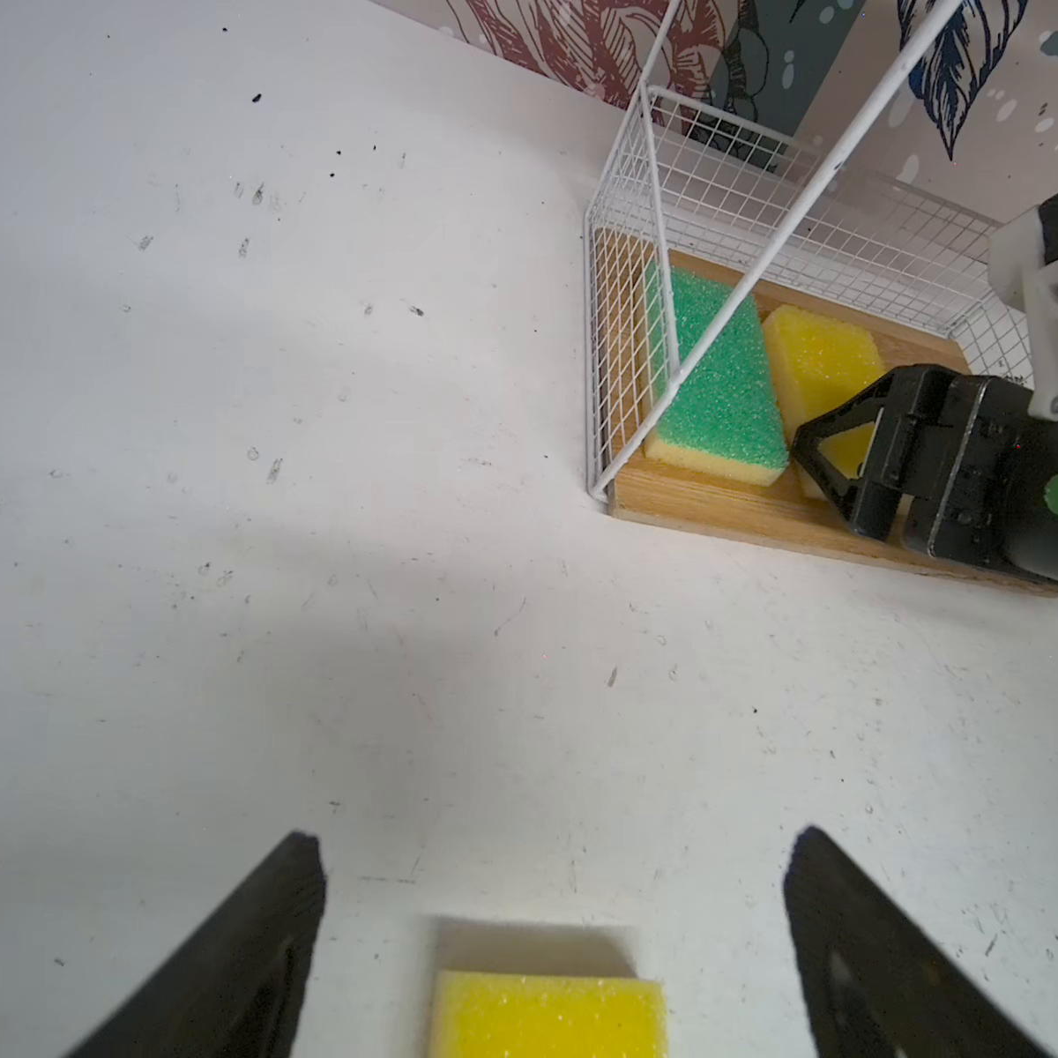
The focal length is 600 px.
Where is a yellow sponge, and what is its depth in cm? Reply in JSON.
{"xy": [498, 1016], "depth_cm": 16.7}
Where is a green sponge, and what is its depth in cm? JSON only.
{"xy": [716, 431], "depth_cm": 28.2}
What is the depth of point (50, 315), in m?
0.240
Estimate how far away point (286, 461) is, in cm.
24.4
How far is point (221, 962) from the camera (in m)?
0.068
